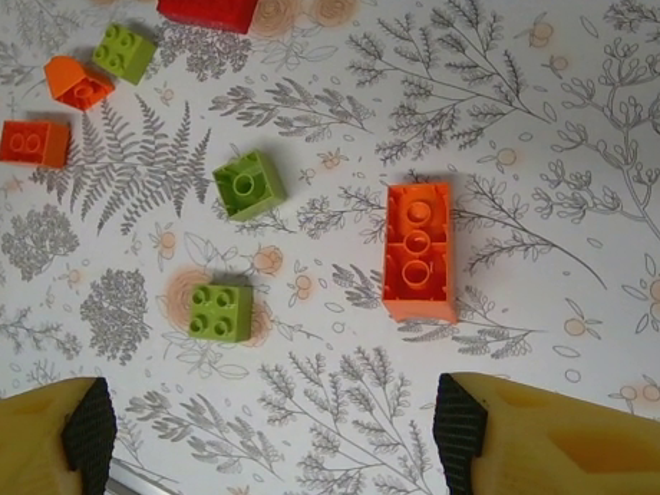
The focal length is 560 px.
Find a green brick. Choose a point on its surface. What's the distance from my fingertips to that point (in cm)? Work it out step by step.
Where the fingertips would meet: at (275, 400), depth ≈ 9.3 cm
Green brick: at (221, 309), depth ≈ 32.2 cm
Forward = object depth - fingertip depth = 32.2 - 9.3 = 22.9 cm
Right of the fingertips ≈ -2.8 cm
Down from the fingertips ≈ 3.4 cm
Straight-line distance = sqrt(forward^2 + right^2 + down^2) = sqrt(22.9^2 + (-2.8)^2 + 3.4^2) = 23.3 cm
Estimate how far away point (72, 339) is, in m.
0.39
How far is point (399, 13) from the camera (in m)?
0.33
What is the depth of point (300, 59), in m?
0.35
